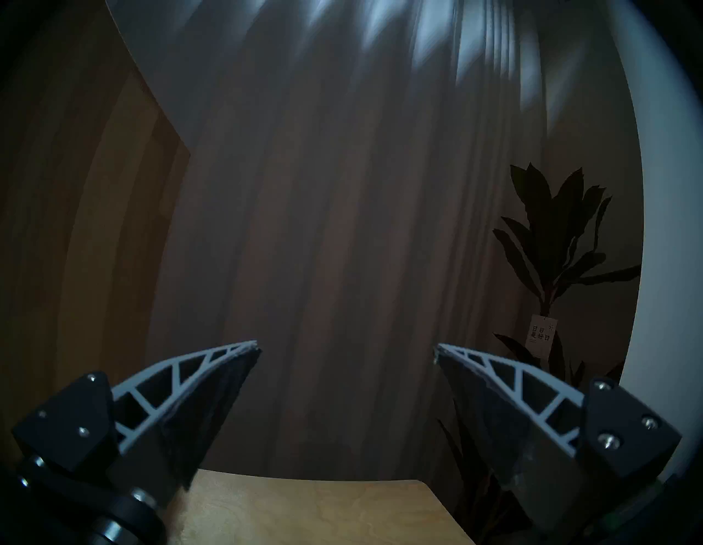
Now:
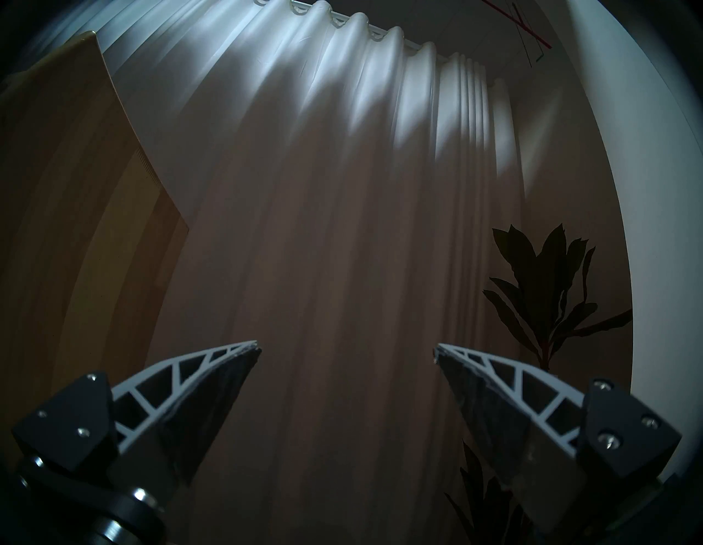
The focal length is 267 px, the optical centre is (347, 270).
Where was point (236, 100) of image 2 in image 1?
[240, 14]
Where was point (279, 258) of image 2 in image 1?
[285, 187]
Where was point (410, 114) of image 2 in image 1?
[431, 33]
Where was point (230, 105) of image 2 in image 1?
[232, 21]
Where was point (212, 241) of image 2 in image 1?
[216, 168]
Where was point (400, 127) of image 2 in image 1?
[419, 47]
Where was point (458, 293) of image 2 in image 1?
[467, 230]
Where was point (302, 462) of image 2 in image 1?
[308, 382]
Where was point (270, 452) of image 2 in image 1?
[278, 373]
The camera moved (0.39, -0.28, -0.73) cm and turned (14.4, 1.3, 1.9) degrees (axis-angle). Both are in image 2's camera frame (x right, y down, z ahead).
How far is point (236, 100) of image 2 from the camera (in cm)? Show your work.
In image 1: (240, 14)
Lens distortion: too large to triangulate
Estimated depth ≈ 103.9 cm
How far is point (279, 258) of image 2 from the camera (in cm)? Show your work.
In image 1: (285, 187)
Lens distortion: small
Corrected for the turn = (285, 187) rotated by (-14.4, -1.3, -1.9) degrees = (280, 258)
Parallax in x = 280 - 279 = 1 px, too small to triangulate
Estimated depth ≈ 90.1 cm
